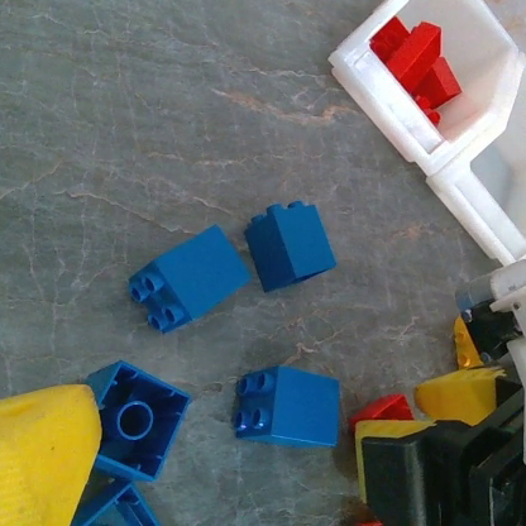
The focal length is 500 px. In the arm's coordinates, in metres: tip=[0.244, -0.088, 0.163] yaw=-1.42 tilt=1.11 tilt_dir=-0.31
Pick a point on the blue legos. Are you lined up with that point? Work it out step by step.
Blue legos: pixel (291, 245)
Going straight down, the gripper lands at: (116, 441)
Gap right in the picture ≈ 0.076 m
Gap up in the picture ≈ 0.102 m
Picture right, in the arm's axes = (cos(yaw), sin(yaw)) = (cos(-1.42), sin(-1.42)) = (0.150, -0.989)
Picture up, in the arm's axes = (-sin(yaw), cos(yaw)) = (0.989, 0.150)
Move = gap right × picture right + gap up × picture up = 0.076 × (0.150, -0.989) + 0.102 × (0.989, 0.150) = (0.112, -0.060) m
Goal = tip + move = (0.244, -0.088) + (0.112, -0.060) = (0.356, -0.148) m
Length of the move = √(0.112² + (-0.060)²) = 0.127 m
Lined up (within 0.02 m)? 0.127 ≥ 0.02, so no
